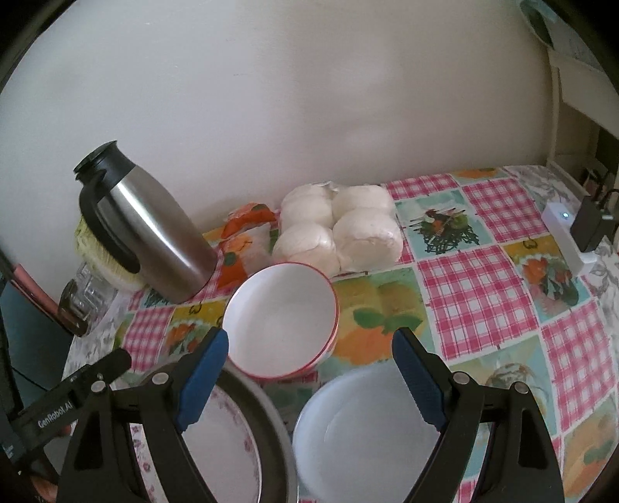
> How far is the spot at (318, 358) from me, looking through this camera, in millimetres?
around 169 mm
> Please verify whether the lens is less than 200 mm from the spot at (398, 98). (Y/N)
N
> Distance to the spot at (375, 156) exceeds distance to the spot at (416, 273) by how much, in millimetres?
around 122 mm
